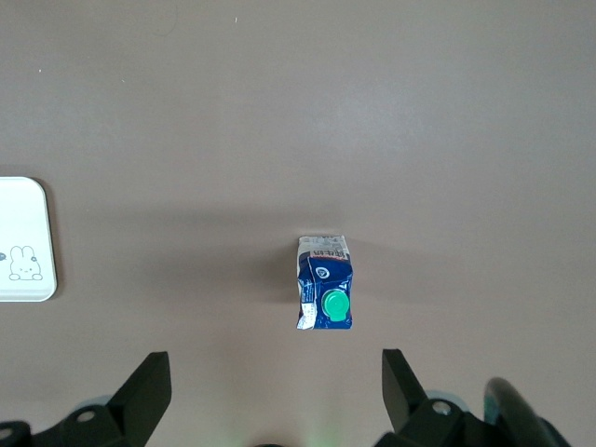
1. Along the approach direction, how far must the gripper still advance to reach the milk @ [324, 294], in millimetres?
254 mm from the fingertips.
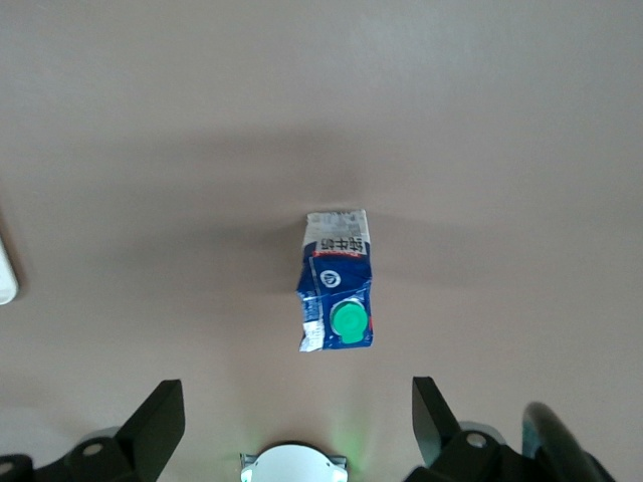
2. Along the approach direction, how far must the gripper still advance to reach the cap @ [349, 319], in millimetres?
171 mm from the fingertips.
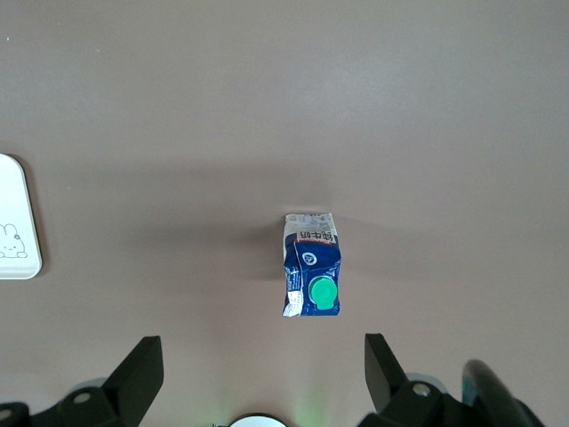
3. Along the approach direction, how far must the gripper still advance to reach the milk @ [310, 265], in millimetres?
226 mm from the fingertips.
